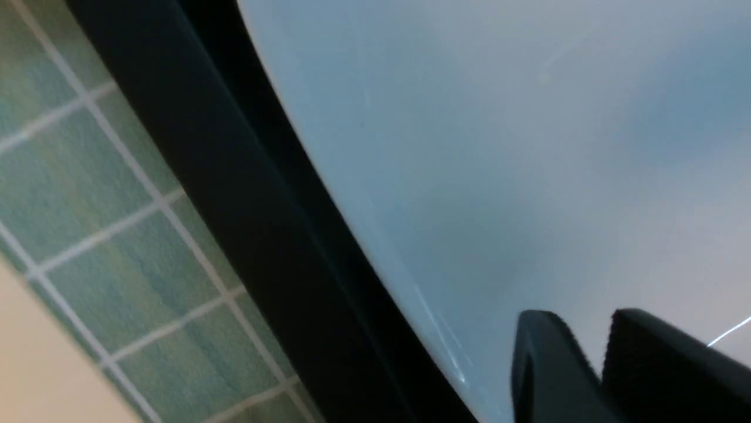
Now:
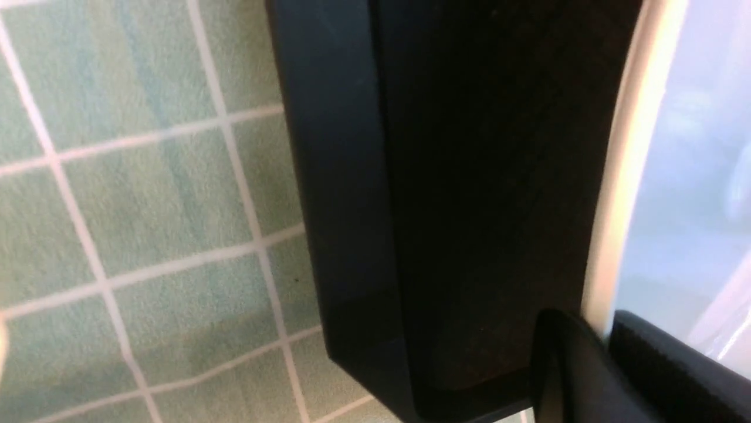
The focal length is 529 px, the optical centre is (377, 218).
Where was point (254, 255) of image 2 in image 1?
[287, 396]
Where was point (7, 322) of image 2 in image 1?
out of view
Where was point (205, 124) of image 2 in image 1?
[214, 305]
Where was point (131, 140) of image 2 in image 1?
[161, 334]
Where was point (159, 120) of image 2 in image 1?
[178, 313]
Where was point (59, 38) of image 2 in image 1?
[88, 278]
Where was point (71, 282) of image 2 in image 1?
out of view
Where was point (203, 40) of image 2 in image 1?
[192, 243]
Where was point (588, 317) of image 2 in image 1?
on the gripper
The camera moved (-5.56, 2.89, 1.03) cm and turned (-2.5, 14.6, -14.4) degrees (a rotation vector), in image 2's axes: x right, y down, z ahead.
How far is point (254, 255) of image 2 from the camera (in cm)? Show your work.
Same point in image 1: (287, 396)
Lens distortion: small
Without the rotation = (287, 396) rotated by (2.5, -14.6, 14.4) degrees = (99, 338)
Shift in x = 99 - 254 = -155 px
Pixels from centre = 99 - 377 = -278 px
Depth = (focal length * move right - pixels from centre * move ahead) / shift = (529 * (-5.56) - (-278) * 1.03) / (-155) = (-2941.24 - (-286.34)) / (-155) = -2654.9 / (-155) = 17.1 cm
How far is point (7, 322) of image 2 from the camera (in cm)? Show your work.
Same point in image 1: out of view, so can't triangulate
Depth: about 15.3 cm
